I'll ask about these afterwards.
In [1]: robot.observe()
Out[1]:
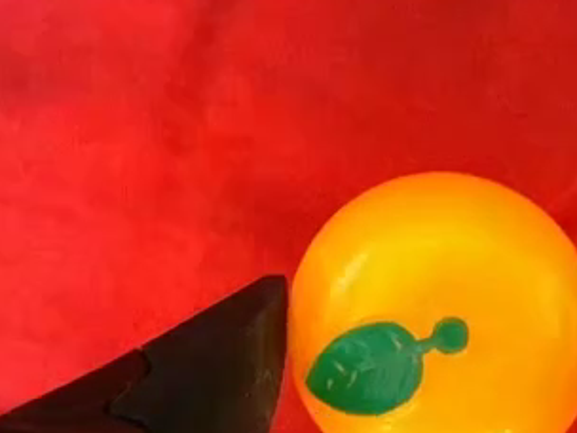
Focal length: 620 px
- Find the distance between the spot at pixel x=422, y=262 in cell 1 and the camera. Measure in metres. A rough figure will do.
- ~0.09 m
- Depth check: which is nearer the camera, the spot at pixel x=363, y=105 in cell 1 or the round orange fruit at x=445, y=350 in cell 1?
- The round orange fruit at x=445, y=350 in cell 1
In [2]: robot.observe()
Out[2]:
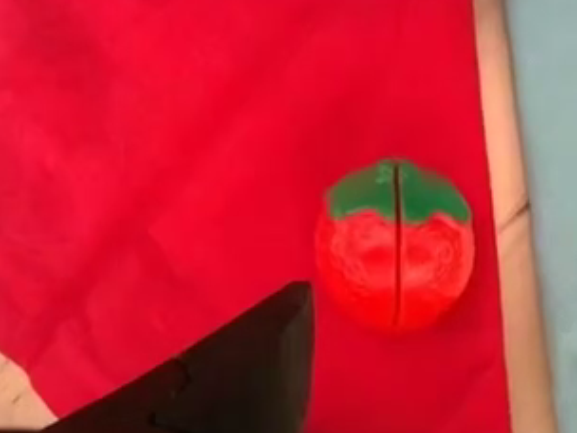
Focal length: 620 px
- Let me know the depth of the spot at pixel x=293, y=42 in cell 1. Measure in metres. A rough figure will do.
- ~0.13 m
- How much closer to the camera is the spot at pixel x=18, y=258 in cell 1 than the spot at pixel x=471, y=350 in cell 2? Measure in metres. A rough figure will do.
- 0.03 m
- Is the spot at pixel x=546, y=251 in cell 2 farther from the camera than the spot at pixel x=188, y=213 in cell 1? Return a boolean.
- True
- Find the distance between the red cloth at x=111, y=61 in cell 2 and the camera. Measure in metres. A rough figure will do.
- ~0.21 m
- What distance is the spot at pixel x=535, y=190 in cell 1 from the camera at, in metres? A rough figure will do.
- ~0.12 m
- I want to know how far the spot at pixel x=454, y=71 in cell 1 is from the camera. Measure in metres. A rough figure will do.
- ~0.13 m
